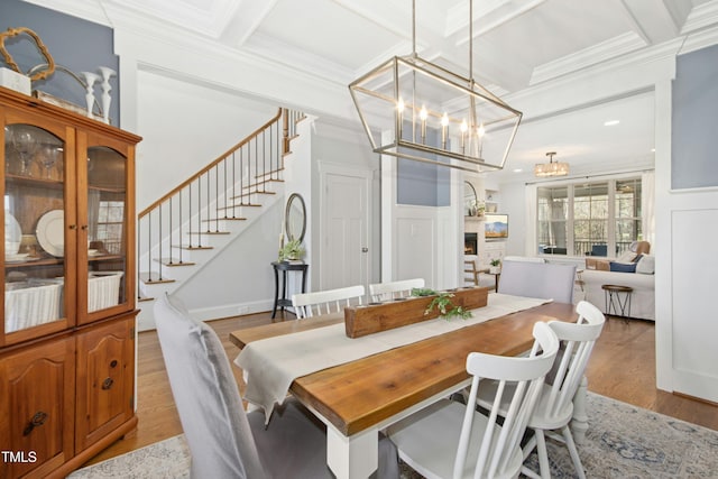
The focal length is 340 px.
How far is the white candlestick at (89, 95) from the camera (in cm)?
186.1
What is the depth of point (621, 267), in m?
4.938
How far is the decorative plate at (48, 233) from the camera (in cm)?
161.3
